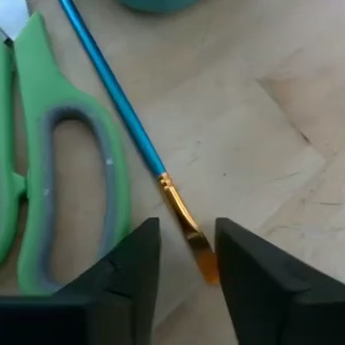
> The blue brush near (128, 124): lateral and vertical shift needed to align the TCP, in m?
left: 0.020, up: 0.036
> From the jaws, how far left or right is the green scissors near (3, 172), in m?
left: 0.053
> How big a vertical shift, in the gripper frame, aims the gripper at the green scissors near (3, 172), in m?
up: 0.027
